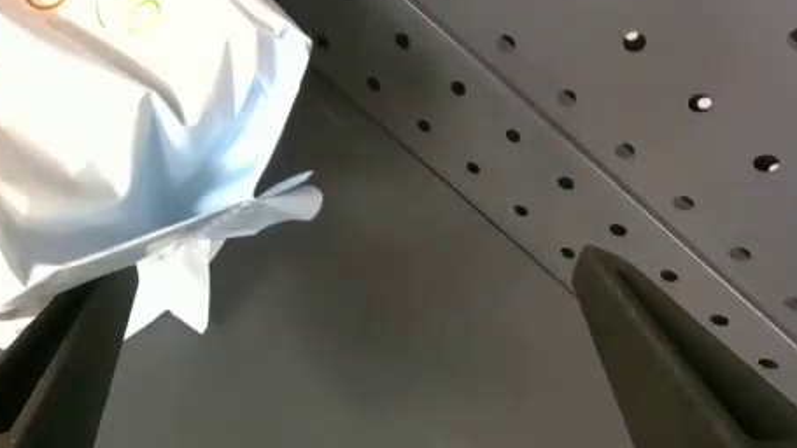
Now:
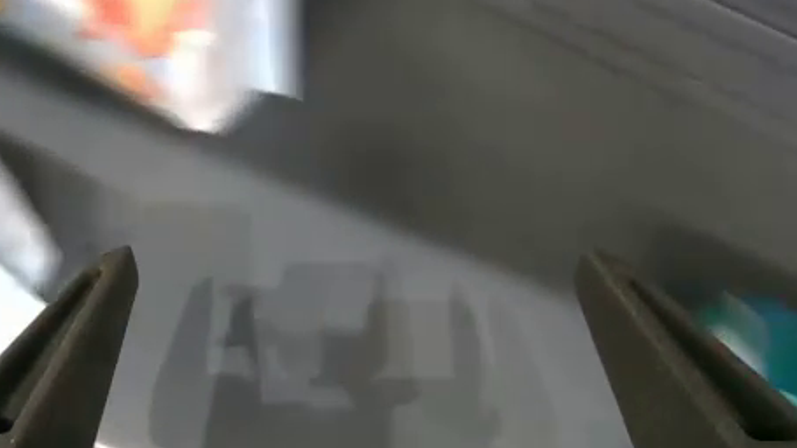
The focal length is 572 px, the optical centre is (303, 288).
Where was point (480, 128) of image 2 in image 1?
[443, 430]
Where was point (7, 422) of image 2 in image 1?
on the gripper
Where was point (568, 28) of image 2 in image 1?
hidden
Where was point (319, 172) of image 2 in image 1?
out of view
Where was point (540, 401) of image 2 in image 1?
out of view
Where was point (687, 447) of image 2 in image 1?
on the gripper
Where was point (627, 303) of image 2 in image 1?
on the gripper
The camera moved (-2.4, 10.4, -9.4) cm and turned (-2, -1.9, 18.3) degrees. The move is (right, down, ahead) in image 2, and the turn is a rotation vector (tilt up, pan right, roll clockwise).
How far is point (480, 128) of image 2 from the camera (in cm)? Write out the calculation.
Same point in image 1: (443, 430)
Lens distortion: small
With the camera's turn undone = (443, 430) rotated by (2, 1.9, -18.3) degrees = (497, 356)
Parallax in y = 356 - 128 = 228 px
Pixels from centre = 356 - 288 = 68 px
Depth = (focal length · move down - pixels from centre · move ahead) / parallax = (572 · 10.4 - 68 · (-9.4)) / 228 = (5948.8 - (-639.2)) / 228 = 6588 / 228 = 28.9 cm
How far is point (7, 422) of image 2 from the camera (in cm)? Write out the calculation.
Same point in image 1: it moves with the camera, so can't triangulate
Depth ≈ 8.2 cm
